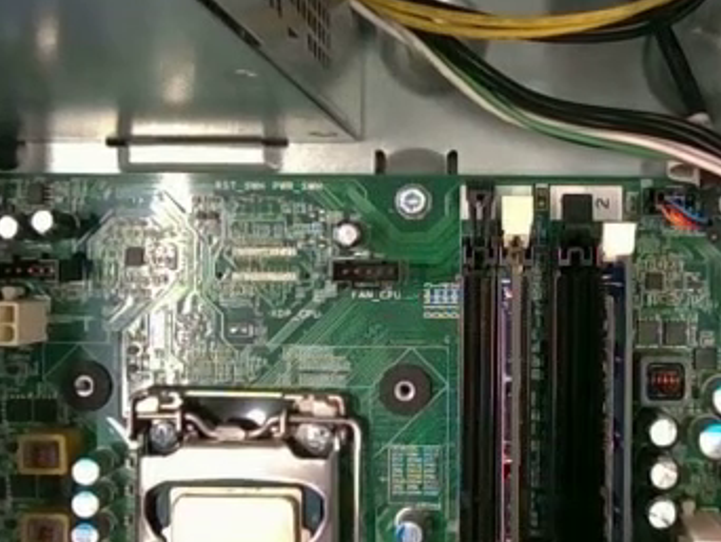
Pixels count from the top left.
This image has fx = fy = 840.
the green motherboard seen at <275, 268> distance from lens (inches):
7.7
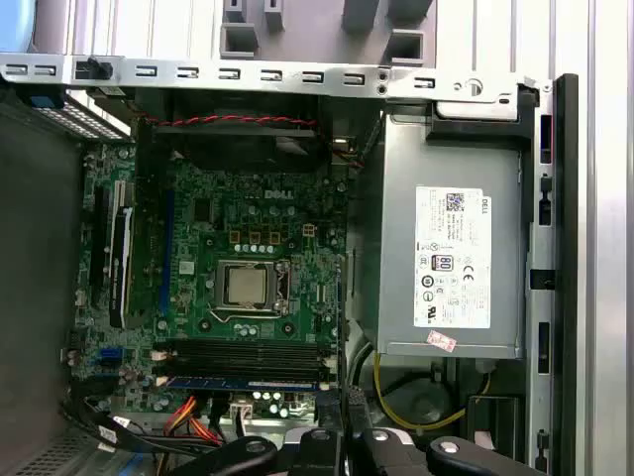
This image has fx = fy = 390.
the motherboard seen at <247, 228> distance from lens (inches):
14.1
